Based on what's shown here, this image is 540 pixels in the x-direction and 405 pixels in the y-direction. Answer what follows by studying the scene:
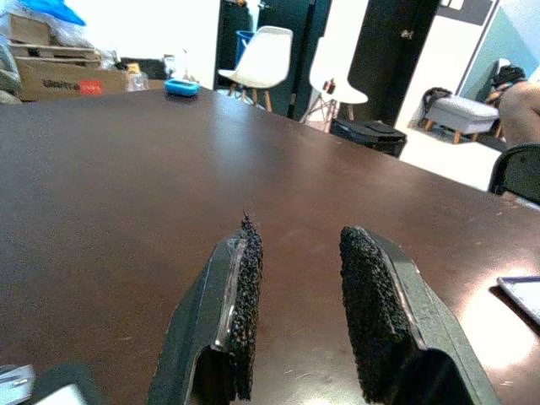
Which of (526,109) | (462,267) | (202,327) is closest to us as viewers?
(202,327)

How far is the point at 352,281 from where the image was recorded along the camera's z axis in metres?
0.093

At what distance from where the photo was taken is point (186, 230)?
0.316 meters

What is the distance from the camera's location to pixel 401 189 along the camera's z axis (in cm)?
48.4

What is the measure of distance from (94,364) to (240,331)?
6.63 inches

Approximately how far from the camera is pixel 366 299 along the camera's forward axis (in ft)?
0.267

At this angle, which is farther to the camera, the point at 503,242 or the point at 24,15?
the point at 24,15

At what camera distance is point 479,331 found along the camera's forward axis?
10.45 inches

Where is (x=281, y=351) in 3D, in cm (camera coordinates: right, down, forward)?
(0.7, 9.7, 21.8)

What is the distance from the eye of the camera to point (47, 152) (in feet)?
1.328

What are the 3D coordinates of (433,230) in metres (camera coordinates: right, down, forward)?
(0.189, 0.036, 0.395)

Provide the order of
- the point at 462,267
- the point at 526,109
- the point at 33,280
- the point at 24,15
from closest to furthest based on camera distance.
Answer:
the point at 33,280 → the point at 462,267 → the point at 526,109 → the point at 24,15

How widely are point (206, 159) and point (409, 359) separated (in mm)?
416

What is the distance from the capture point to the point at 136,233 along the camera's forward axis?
30.7cm

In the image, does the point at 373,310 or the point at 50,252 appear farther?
the point at 50,252

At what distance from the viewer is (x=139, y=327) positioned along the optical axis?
22.0 cm

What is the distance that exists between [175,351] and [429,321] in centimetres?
5.2

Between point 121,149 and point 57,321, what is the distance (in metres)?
0.277

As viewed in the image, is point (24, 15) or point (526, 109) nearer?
point (526, 109)

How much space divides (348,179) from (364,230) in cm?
39.7

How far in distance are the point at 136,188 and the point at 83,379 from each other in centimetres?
22.1

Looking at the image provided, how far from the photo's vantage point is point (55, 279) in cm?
24.9

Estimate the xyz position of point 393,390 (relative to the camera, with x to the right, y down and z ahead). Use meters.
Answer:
(0.026, 0.040, 0.071)
